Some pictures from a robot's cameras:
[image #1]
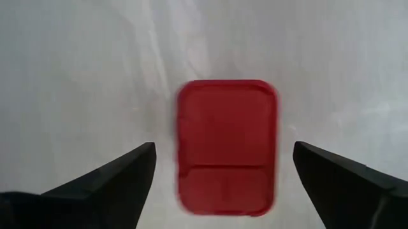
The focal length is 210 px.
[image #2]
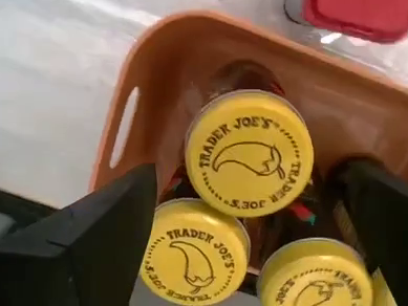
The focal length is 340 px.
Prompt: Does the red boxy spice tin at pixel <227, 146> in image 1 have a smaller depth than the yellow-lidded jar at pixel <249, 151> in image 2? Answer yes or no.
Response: Yes.

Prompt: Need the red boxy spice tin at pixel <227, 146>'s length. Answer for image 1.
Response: 73 mm.

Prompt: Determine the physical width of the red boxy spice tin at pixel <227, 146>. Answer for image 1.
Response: 50 mm.

